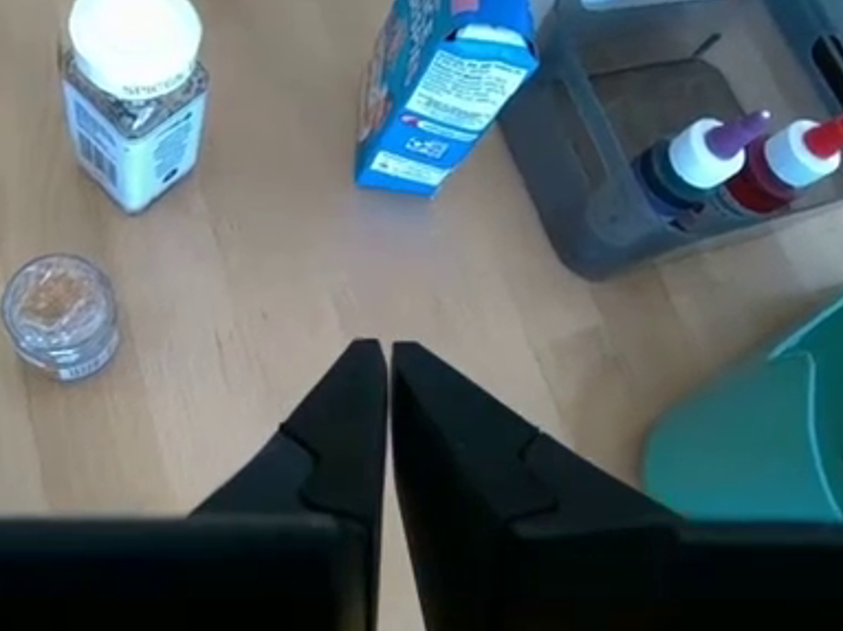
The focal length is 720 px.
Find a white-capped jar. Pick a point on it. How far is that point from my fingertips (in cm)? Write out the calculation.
Where the fingertips would meet: pixel (393, 371), depth ≈ 10.9 cm
White-capped jar: pixel (135, 71), depth ≈ 24.2 cm
Forward = object depth − fingertip depth = 24.2 − 10.9 = 13.3 cm
Right of the fingertips ≈ -7.5 cm
Down from the fingertips ≈ -7.9 cm
Distance = √(forward² + right² + down²) = √(13.3² + (-7.5)² + (-7.9)²) = 17.2 cm
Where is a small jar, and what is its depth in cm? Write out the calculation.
Location: (56, 302)
Edges: (13, 342), (111, 293)
Size in the image = √((111 − 13)² + (342 − 293)²) = 110 px
Physical size ≈ 3.8 cm
Depth = focal length × physical size / size in the image = 720 × 3.8 / 110 = 24.9 cm
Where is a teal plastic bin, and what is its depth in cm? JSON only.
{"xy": [751, 445], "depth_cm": 27.0}
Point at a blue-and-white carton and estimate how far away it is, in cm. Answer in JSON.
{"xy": [452, 58], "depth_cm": 26.8}
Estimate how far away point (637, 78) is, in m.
0.442
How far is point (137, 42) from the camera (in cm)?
24.5
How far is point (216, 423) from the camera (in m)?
0.309
